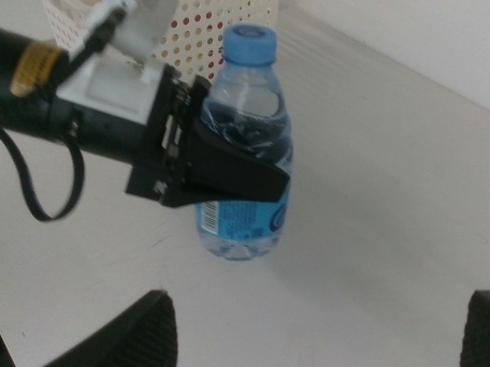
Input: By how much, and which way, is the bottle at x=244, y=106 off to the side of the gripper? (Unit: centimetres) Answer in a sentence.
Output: Lining my fingers up with the bottle at x=244, y=106 takes a sideways move of 3.9 centimetres to the left.
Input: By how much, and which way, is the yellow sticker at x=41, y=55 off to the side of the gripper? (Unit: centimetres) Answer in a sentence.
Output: Lining my fingers up with the yellow sticker at x=41, y=55 takes a sideways move of 14.2 centimetres to the left.
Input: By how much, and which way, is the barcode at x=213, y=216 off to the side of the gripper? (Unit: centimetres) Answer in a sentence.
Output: Lining my fingers up with the barcode at x=213, y=216 takes a sideways move of 6.5 centimetres to the left.
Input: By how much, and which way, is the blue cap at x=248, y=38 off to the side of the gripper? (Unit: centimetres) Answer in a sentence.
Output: Lining my fingers up with the blue cap at x=248, y=38 takes a sideways move of 3.5 centimetres to the left.
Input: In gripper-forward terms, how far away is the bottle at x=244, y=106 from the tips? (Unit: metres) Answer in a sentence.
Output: Along the gripper's pointing direction, the bottle at x=244, y=106 lies ahead of the fingertips by 0.185 metres.
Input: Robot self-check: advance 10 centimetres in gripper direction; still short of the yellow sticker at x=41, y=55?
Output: yes
